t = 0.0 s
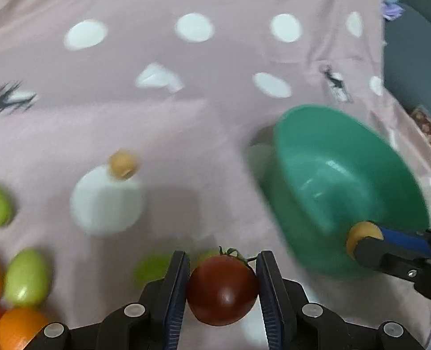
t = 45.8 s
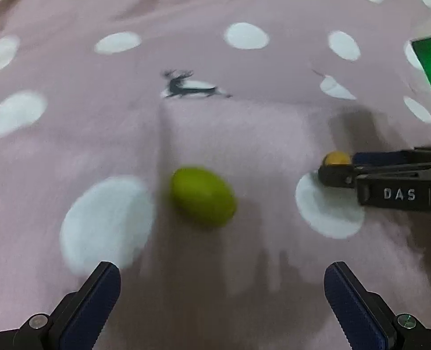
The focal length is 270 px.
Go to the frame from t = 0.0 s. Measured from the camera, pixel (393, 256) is 5 inches away.
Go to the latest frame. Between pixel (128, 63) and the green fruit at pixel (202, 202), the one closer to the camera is the green fruit at pixel (202, 202).
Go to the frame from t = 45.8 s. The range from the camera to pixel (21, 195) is 7 inches.
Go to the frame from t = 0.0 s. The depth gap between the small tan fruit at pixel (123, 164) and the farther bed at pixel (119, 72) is 4 inches.
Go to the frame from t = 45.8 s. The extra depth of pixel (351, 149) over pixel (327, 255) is 3 inches.
